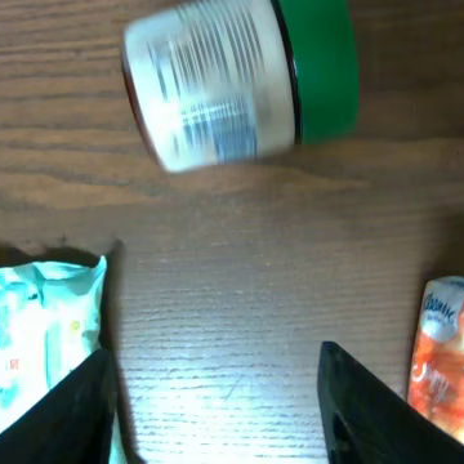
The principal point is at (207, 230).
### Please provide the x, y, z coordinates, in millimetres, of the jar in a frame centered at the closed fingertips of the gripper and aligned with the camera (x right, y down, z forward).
(12, -93, 53)

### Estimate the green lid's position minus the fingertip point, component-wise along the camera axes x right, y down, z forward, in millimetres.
(43, -82, 62)

